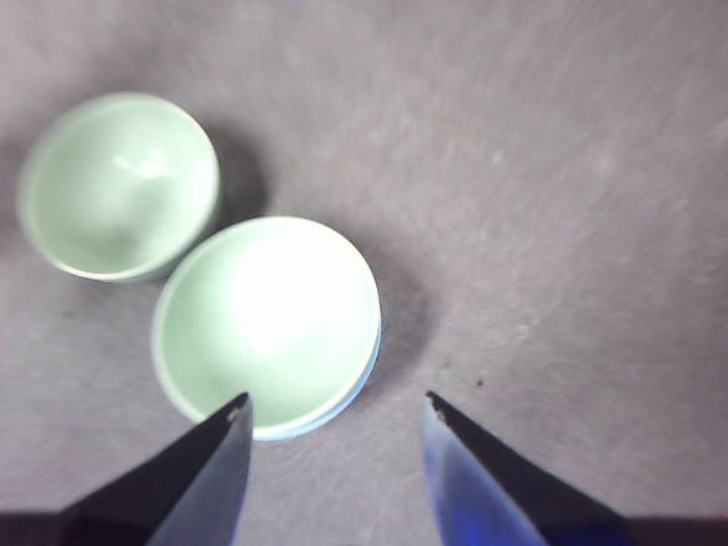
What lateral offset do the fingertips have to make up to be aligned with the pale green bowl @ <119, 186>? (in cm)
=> left: 16.9 centimeters
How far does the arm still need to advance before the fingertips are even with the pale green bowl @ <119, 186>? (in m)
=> ~0.325 meters
